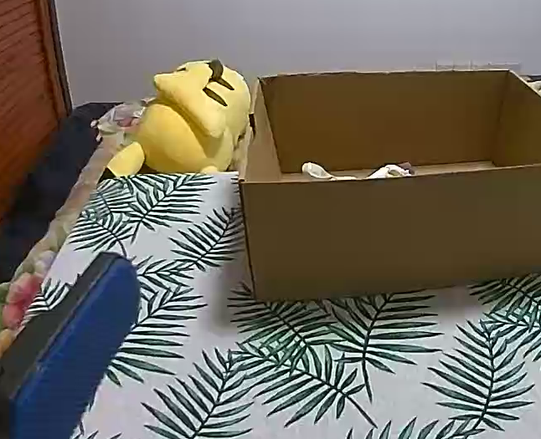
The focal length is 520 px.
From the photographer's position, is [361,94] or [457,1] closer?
[361,94]

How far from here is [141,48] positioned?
2211 mm

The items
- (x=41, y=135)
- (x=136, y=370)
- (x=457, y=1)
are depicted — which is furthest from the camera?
(x=457, y=1)

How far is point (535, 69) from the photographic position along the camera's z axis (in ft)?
7.15

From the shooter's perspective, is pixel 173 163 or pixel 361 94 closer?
pixel 361 94

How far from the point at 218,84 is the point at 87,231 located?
77.8 centimetres

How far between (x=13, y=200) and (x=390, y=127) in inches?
33.85

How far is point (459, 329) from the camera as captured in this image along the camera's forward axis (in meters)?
0.40

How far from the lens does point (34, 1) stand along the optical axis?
1092 millimetres

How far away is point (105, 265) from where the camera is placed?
0.370ft

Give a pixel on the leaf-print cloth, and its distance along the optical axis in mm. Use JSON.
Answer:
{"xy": [324, 393], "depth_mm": 364}

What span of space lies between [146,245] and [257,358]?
0.629 feet

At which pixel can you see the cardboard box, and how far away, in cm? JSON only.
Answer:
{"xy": [425, 226], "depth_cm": 39.7}

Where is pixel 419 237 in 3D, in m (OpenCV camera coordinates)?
(0.118, 0.016, 0.404)

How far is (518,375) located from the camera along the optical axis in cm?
35.0

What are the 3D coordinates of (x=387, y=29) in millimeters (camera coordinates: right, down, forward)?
(508, -833, 2116)

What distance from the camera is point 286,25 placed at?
212.3 cm

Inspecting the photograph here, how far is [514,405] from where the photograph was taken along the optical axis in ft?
1.07

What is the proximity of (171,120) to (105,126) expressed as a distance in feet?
1.17
